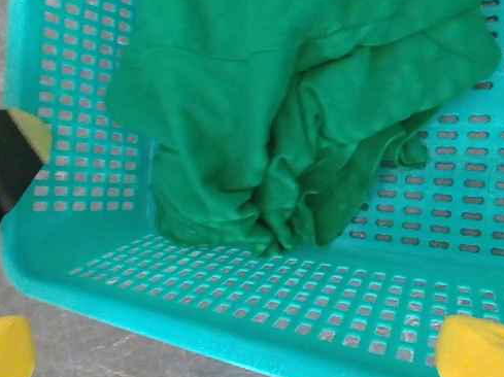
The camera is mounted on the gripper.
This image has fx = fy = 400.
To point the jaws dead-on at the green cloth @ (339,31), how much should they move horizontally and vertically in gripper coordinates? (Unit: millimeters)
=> right 53; up 53
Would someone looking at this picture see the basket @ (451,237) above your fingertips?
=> yes
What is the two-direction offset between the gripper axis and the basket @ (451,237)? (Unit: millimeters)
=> right 121; down 51
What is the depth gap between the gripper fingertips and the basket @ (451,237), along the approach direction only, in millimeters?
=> 117
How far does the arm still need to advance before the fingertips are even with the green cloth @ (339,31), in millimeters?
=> 145
